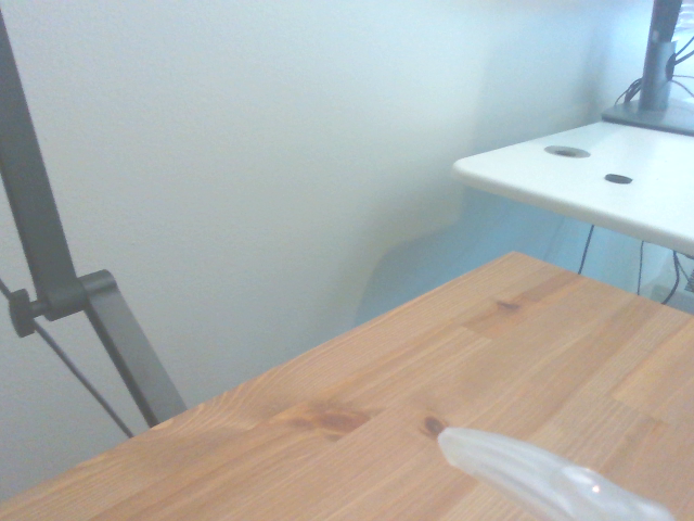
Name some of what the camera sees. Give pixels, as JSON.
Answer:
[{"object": "white desk", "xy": [607, 183]}]

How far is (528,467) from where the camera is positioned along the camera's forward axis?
40.1cm

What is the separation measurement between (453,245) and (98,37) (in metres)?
0.697

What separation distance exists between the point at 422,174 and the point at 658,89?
573 mm

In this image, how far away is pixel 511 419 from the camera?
0.445 metres

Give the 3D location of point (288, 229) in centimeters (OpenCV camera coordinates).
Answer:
(-6.9, -4.9, 82.6)

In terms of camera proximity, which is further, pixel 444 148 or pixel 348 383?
pixel 444 148

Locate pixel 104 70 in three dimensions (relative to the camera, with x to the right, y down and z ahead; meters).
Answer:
(-0.213, -0.177, 0.591)

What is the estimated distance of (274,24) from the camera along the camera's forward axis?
0.698 metres

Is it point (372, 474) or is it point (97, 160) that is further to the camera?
point (97, 160)

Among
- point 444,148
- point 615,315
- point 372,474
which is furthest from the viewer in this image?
point 444,148

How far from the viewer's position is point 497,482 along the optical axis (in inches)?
15.23

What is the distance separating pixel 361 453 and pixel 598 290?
34.7 centimetres

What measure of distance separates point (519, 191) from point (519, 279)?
0.233 meters

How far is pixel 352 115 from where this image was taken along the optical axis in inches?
32.76

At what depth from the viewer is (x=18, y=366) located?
25.86 inches

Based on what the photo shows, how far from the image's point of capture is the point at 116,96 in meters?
0.607

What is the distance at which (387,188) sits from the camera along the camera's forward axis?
0.937 metres
